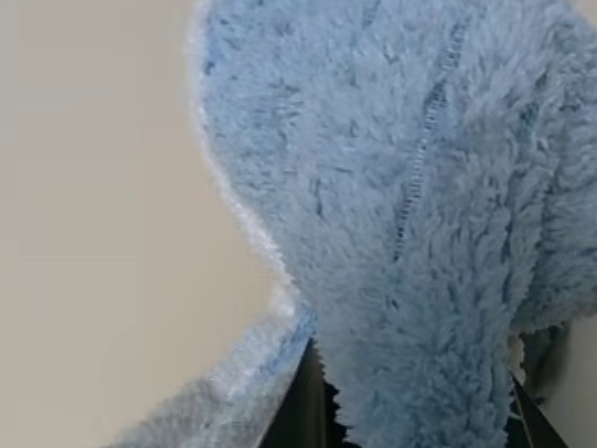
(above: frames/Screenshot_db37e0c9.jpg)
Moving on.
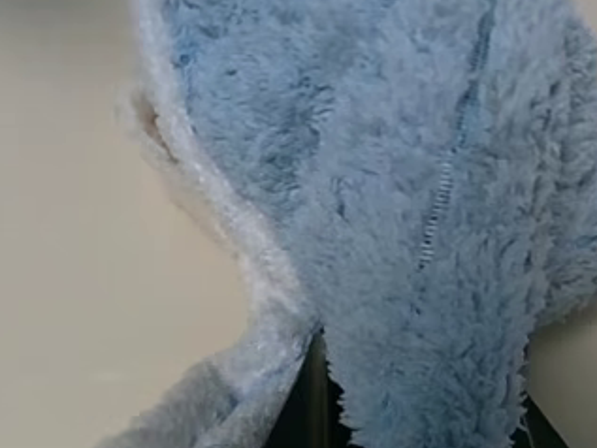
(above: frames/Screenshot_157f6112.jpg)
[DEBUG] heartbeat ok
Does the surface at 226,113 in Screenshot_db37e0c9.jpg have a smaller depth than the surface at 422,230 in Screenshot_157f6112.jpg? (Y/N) N
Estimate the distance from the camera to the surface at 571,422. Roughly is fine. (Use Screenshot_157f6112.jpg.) About 15 cm
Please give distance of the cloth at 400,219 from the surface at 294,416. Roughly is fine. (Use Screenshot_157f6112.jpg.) About 3 cm
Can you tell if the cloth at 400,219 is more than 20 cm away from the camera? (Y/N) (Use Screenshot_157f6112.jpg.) N
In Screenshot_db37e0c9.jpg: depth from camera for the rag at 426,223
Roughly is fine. About 10 cm
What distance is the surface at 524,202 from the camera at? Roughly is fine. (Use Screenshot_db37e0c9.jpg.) About 11 cm
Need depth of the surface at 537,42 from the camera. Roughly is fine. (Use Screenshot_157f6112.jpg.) About 12 cm
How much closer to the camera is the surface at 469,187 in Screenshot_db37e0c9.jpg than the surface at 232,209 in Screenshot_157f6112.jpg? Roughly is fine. 3 cm
